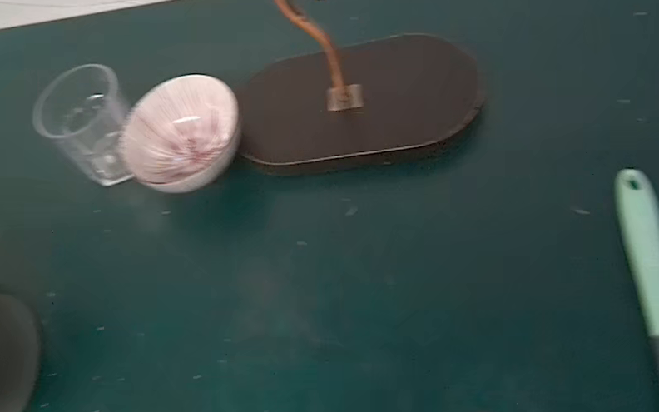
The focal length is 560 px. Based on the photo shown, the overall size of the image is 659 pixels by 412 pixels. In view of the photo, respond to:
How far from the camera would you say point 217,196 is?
499mm

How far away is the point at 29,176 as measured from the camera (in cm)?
55.0

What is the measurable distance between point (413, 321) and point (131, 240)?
24.2 cm

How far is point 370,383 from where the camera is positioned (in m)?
0.410

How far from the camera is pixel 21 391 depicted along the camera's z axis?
0.430 meters

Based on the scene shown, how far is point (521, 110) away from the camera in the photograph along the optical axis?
49.8cm

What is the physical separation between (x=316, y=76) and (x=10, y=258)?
33.9cm

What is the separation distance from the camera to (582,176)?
463mm

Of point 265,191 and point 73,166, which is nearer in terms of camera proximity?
point 265,191

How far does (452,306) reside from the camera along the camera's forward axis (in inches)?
16.86

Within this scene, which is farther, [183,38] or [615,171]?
[183,38]

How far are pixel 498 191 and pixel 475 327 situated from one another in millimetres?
100

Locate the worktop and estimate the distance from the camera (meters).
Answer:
(308, 378), 0.415 meters

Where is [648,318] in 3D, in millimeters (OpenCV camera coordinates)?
(178, 58, 405)

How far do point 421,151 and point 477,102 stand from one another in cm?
5.7

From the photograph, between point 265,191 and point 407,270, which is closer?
point 407,270

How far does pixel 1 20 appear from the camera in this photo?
2.336 ft

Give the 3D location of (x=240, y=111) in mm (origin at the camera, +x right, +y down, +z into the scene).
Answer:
(-84, -83, 521)
